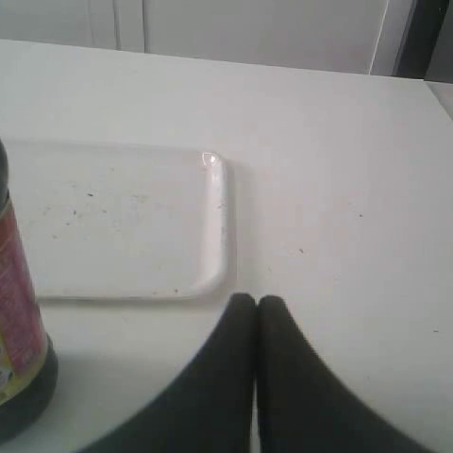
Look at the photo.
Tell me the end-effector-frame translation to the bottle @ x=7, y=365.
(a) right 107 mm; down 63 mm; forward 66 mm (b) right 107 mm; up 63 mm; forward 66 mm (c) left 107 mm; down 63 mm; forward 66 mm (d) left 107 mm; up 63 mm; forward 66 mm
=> (c)
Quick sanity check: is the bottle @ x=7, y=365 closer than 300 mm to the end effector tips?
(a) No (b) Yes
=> (b)
